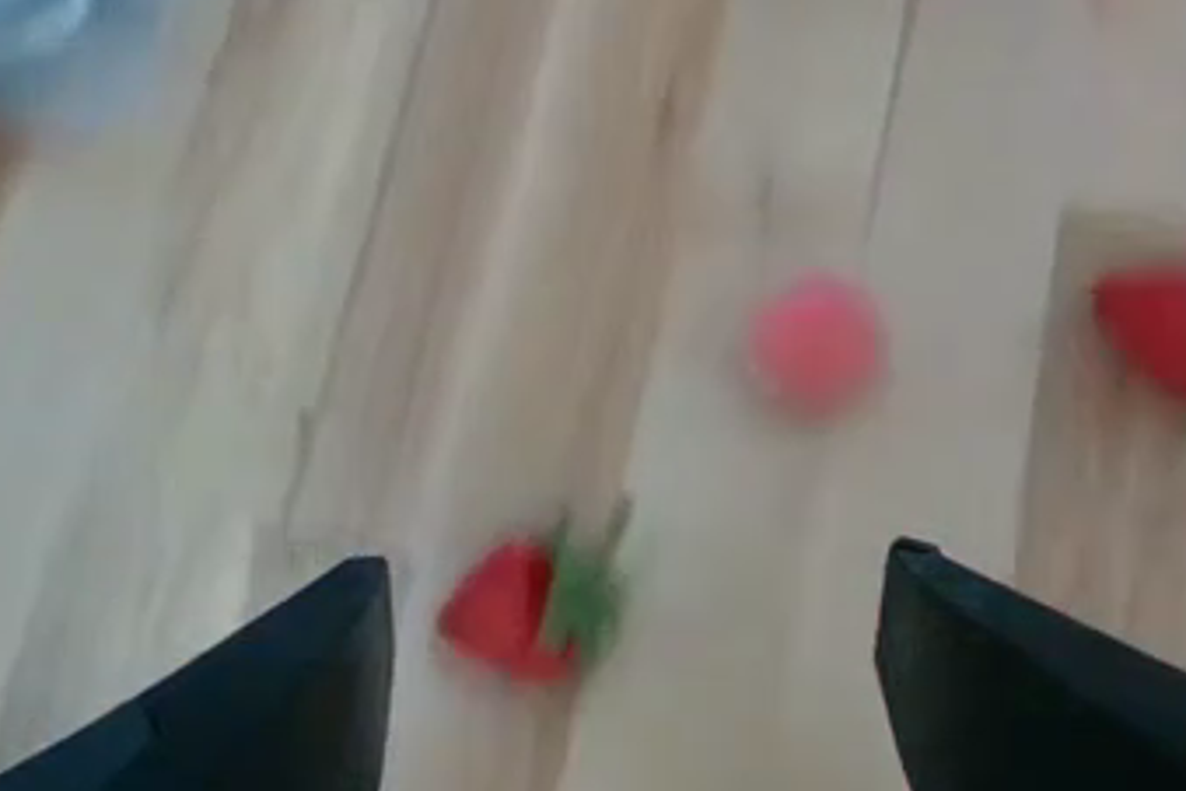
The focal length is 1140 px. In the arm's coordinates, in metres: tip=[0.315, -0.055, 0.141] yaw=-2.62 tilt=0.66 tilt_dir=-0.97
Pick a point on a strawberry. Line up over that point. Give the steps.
Strawberry: at (519, 603)
Where the gripper would land: (612, 696)
Offset right in the picture ≈ -0.019 m
Offset up in the picture ≈ 0.017 m
Picture right, in the arm's axes = (cos(yaw), sin(yaw)) = (cos(-2.62), sin(-2.62)) = (-0.867, -0.498)
Picture up, in the arm's axes = (-sin(yaw), cos(yaw)) = (0.498, -0.867)
Move = offset right × picture right + offset up × picture up = -0.019 × (-0.867, -0.498) + 0.017 × (0.498, -0.867) = (0.025, -0.005) m
Target = tip + move = (0.315, -0.055) + (0.025, -0.005) = (0.340, -0.060) m
Distance to move = √(0.025² + (-0.005)²) = 0.025 m
Lined up before moving (within 0.02 m)? 0.025 ≥ 0.02, so no
